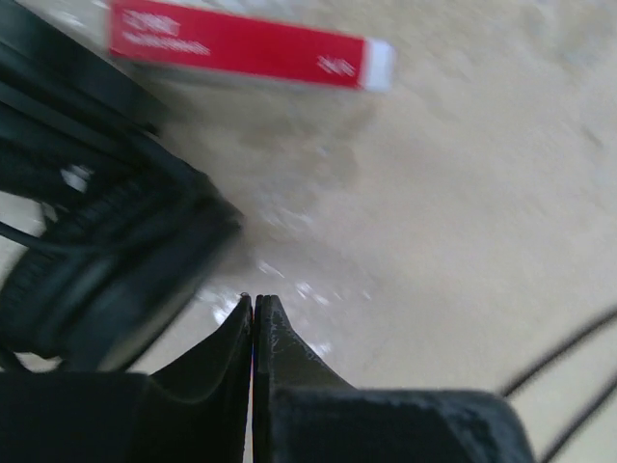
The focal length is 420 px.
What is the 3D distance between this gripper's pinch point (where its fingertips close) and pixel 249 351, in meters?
0.045

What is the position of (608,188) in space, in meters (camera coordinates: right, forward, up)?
(0.142, 0.204, 0.020)

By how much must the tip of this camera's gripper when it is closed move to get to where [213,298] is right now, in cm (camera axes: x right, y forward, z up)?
(-2.2, 1.8, -0.1)

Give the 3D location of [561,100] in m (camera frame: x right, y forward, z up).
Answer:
(0.108, 0.182, 0.056)

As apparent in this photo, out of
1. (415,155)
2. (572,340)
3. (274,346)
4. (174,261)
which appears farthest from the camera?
(572,340)

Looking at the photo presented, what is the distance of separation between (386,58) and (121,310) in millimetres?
101

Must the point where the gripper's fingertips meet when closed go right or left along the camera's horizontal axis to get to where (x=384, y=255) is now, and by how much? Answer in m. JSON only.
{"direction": "right", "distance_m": 0.049}

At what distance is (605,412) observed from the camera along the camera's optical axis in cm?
25.4

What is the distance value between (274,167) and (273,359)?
0.084 meters

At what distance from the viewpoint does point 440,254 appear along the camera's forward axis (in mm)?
188

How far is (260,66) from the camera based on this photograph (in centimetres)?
10.8

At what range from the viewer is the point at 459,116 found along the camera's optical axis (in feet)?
0.562

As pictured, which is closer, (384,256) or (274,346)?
(274,346)

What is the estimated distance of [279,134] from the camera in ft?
0.503

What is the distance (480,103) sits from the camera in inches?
6.78

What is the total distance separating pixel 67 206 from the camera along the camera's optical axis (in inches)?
4.65

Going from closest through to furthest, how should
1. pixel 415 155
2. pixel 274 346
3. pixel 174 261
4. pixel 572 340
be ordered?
1. pixel 274 346
2. pixel 174 261
3. pixel 415 155
4. pixel 572 340

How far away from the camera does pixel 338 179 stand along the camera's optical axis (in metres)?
0.165

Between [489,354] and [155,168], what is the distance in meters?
0.185

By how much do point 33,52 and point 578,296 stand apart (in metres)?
0.253

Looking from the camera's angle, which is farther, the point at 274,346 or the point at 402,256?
the point at 402,256

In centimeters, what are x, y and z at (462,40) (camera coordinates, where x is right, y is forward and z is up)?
(5.9, 16.2, 7.3)

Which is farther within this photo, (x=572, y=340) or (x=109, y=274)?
(x=572, y=340)

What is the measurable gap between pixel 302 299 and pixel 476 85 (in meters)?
0.112

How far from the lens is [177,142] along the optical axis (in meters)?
0.144

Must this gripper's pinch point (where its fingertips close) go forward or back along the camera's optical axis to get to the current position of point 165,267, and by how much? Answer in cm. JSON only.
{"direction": "back", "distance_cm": 3.1}

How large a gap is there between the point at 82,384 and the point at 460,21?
17.4 cm
